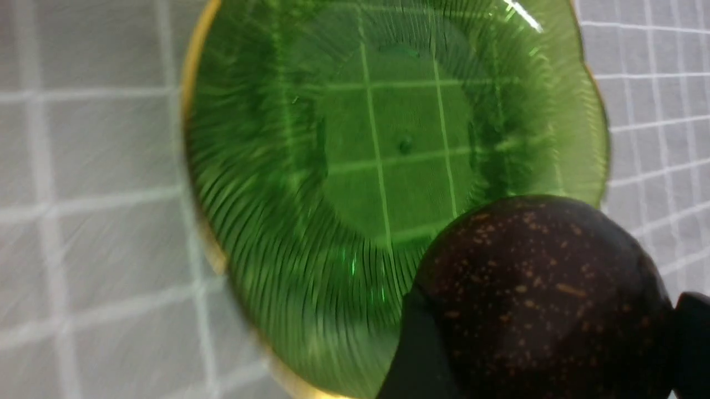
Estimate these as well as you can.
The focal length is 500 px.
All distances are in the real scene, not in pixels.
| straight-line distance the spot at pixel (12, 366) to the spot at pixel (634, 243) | 7.6in |
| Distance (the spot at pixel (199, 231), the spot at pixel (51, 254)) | 2.1in |
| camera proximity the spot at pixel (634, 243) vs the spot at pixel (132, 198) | the spot at pixel (634, 243) |
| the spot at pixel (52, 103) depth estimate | 7.2in |
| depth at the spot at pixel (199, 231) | 8.3in |
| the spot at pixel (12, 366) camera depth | 6.7in |
